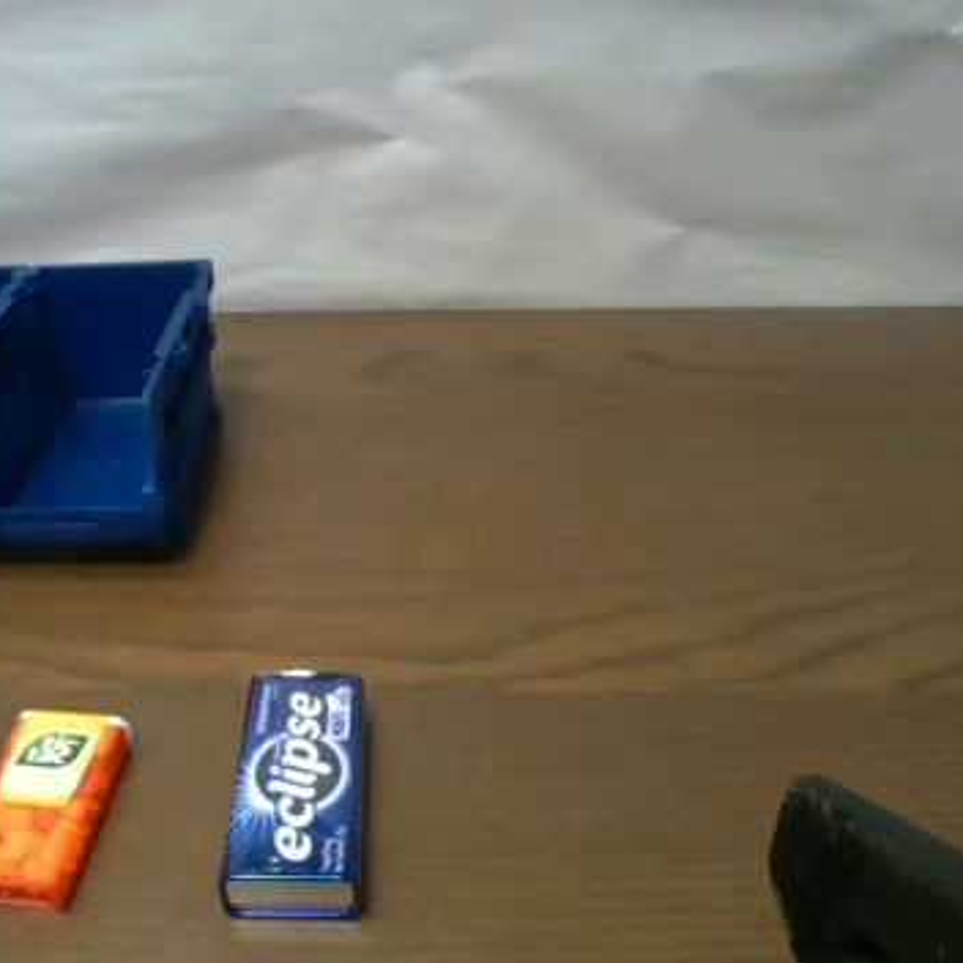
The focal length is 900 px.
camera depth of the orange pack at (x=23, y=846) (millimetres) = 264
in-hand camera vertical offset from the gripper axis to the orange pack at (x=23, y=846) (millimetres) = down: 141
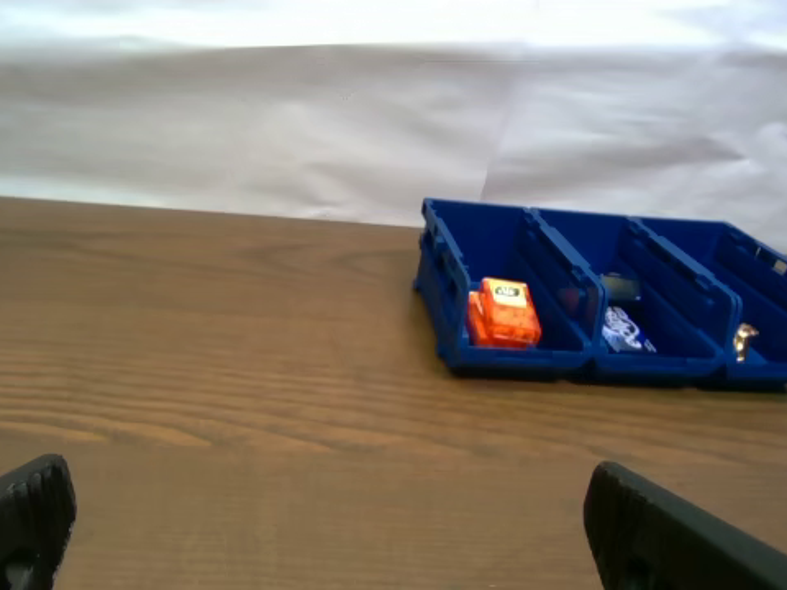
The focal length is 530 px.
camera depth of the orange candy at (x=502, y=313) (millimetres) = 393
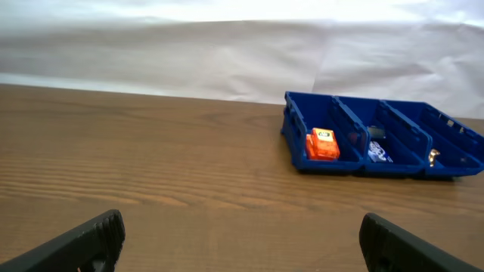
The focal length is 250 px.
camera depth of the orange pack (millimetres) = 393
